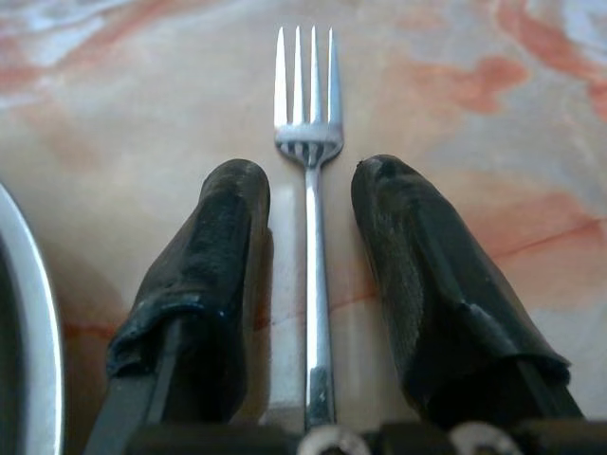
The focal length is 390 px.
### Please determine how far apart pixel (30, 152) and pixel (413, 120) are.
A. 0.061 m
B. 0.031 m
C. 0.122 m
D. 0.242 m
C. 0.122 m

### Pick the farther one: pixel (19, 18) or pixel (353, 234).
A. pixel (19, 18)
B. pixel (353, 234)
A. pixel (19, 18)

### depth of pixel (133, 228)
A. 0.059 m
B. 0.319 m
C. 0.103 m
D. 0.181 m
C. 0.103 m

### Along the viewing direction, how far away is pixel (413, 120)?
A. 0.052 m
B. 0.129 m
C. 0.033 m
D. 0.082 m
B. 0.129 m

